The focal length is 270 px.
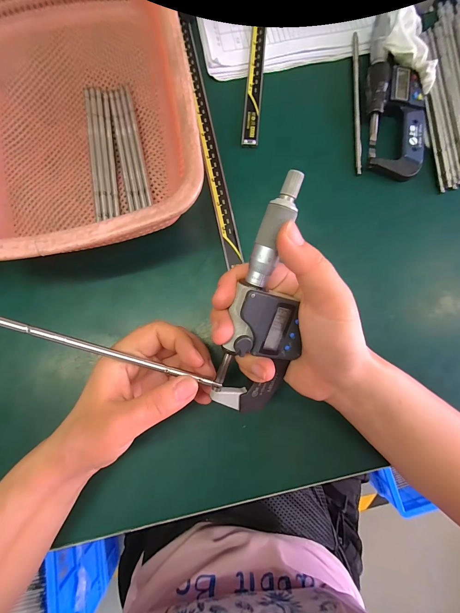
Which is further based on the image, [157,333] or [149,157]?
[149,157]

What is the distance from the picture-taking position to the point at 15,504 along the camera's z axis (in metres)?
0.17

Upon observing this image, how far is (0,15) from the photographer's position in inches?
10.61

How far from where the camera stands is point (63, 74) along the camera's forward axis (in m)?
0.28

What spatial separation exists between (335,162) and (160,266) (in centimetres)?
20.5

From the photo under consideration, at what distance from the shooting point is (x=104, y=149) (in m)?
0.27

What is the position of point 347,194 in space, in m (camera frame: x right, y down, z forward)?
(0.117, -0.112, 0.274)

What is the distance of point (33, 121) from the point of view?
0.27 metres

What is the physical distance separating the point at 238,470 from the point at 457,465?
155mm

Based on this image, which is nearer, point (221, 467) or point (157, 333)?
point (157, 333)

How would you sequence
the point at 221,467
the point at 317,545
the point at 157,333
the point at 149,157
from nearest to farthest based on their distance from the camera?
the point at 157,333
the point at 221,467
the point at 149,157
the point at 317,545

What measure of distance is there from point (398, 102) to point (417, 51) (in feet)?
0.14

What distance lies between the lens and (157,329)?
7.46 inches

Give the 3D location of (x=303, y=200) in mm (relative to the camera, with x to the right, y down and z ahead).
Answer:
(75, -108, 280)

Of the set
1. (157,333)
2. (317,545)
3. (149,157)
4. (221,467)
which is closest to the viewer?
(157,333)

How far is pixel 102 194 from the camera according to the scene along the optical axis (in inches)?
10.21

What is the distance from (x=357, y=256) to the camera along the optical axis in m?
0.27

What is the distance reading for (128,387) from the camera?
0.18 meters

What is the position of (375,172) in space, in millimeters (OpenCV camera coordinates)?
(143, -131, 269)

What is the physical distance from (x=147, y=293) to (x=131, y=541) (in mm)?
355

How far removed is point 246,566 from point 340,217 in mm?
352

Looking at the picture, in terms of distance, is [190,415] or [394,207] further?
[394,207]

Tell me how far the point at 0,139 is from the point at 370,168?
1.207ft
